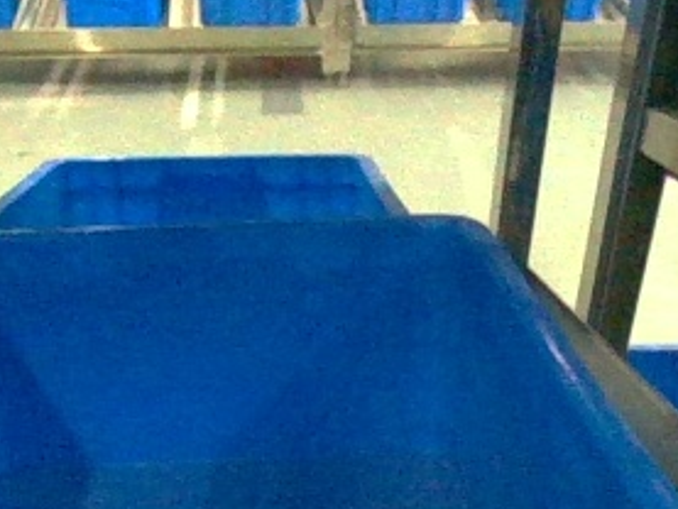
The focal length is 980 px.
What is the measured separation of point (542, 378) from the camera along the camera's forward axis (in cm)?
42.7

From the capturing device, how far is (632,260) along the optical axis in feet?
3.374

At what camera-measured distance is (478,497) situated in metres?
0.548

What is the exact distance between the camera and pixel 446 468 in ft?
2.037

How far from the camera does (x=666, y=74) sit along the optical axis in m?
0.959

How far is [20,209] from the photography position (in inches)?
32.85

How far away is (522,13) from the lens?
984 millimetres
